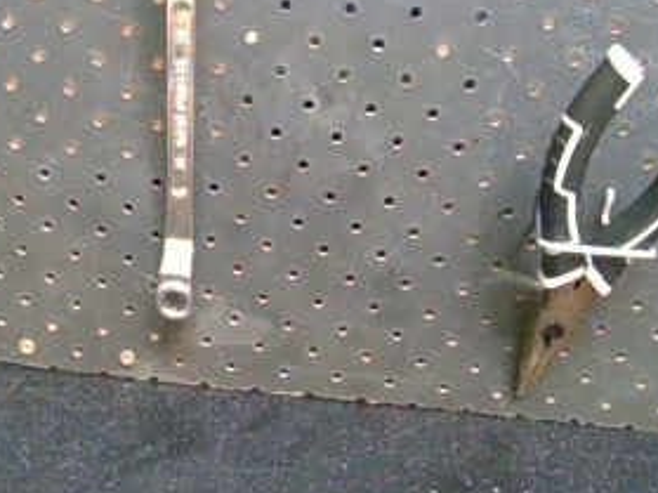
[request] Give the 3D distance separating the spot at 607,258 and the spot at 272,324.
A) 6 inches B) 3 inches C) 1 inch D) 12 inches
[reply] A
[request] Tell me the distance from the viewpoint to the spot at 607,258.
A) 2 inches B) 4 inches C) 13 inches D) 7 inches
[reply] C
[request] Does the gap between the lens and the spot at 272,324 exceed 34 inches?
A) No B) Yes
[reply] A
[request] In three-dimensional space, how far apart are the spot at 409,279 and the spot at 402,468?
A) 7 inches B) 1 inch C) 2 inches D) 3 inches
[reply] D
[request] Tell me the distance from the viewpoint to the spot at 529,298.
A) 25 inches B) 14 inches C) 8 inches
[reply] B
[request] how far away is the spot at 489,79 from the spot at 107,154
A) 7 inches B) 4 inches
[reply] A
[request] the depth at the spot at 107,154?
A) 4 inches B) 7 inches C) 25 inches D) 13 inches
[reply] D
